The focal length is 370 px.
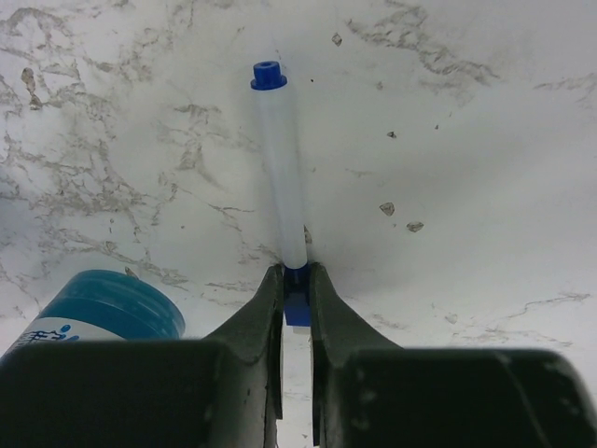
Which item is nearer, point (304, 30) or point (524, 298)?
point (304, 30)

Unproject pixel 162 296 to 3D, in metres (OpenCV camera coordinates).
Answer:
(-0.069, 0.035, 0.178)

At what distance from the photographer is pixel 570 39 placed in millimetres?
86

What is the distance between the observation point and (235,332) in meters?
0.08

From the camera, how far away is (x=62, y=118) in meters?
0.12

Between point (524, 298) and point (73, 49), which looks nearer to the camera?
point (73, 49)

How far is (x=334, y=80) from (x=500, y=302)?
0.11 meters

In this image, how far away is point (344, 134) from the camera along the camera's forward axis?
0.11 m

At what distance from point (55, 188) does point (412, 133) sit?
0.14 metres

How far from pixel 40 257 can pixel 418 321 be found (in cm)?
18.1

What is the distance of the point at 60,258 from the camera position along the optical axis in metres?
0.17

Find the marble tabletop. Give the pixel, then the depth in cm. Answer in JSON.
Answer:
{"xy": [466, 140], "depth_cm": 10.5}

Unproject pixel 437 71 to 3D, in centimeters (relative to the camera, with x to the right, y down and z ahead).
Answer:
(3.5, -4.0, 9.5)

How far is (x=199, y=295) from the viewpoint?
17.4 cm

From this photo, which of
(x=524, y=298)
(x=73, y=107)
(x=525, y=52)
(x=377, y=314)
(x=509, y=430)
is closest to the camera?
(x=509, y=430)

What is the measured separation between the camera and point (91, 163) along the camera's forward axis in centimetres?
13.3

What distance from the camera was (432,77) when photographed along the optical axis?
9.6 centimetres
